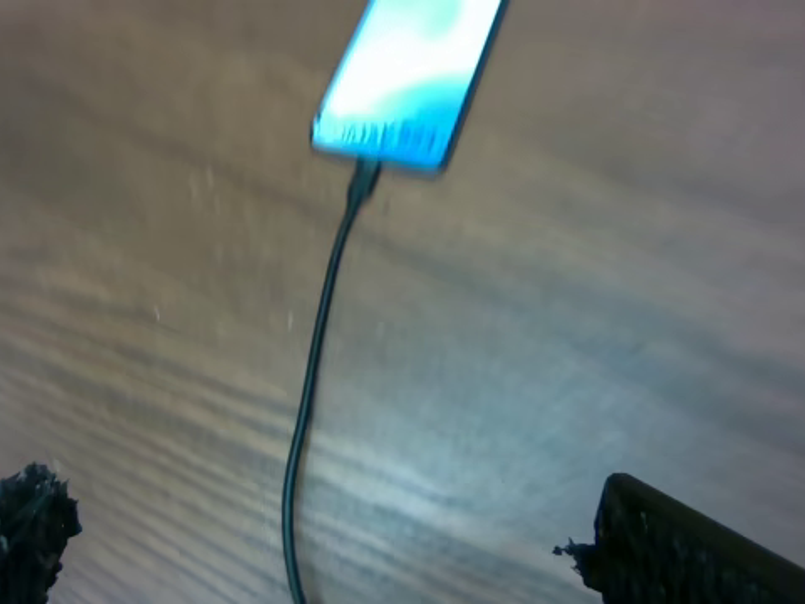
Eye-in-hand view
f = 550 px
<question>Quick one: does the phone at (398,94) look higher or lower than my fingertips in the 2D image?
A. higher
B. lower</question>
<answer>A</answer>
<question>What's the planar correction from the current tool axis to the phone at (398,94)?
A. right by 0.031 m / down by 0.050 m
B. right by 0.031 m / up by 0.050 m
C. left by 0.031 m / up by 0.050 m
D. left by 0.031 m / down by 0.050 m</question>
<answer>B</answer>
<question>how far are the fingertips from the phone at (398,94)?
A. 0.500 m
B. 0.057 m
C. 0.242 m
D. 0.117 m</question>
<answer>C</answer>
